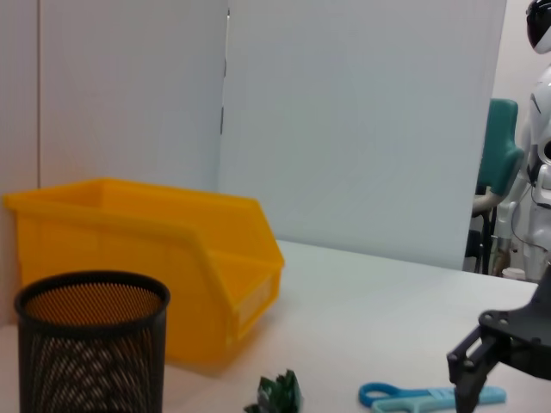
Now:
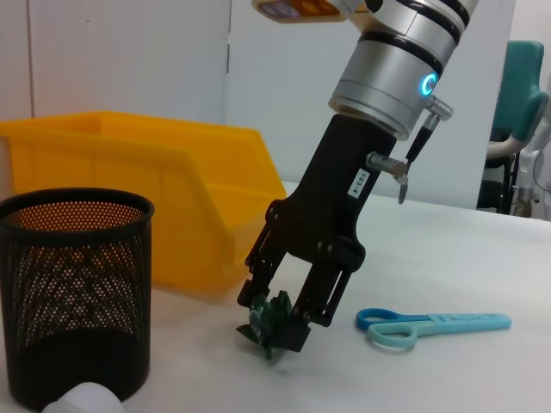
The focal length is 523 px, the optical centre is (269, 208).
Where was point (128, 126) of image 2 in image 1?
[130, 194]
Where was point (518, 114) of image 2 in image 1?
[496, 169]
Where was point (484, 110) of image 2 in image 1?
[468, 175]
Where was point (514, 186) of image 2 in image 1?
[492, 235]
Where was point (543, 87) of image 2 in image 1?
[518, 143]
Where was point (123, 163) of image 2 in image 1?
[131, 238]
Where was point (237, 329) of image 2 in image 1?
[244, 408]
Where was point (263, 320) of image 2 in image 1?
[271, 401]
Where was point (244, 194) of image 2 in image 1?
[243, 262]
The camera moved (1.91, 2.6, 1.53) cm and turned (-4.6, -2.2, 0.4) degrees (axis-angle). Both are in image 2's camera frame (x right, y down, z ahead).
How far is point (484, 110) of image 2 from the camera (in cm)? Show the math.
Same point in image 1: (468, 175)
Lens distortion: small
Without the rotation = (468, 175) rotated by (4.6, 2.2, -0.4) degrees = (493, 130)
Parallax in y = 130 - 110 = 20 px
Pixels from centre = 130 - 208 = -78 px
Depth = (focal length × move down - pixels from centre × move ahead) / parallax = (523 × 2.6 - (-78) × 1.53) / 20 = (1359.8 - (-119.34)) / 20 = 1479.14 / 20 = 74.0 cm
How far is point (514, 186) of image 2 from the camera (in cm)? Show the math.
Same point in image 1: (492, 235)
Lens distortion: small
Without the rotation = (492, 235) rotated by (4.6, 2.2, -0.4) degrees = (516, 191)
Parallax in y = 191 - 186 = 5 px, too small to triangulate
Depth by eye ≈ 226.0 cm
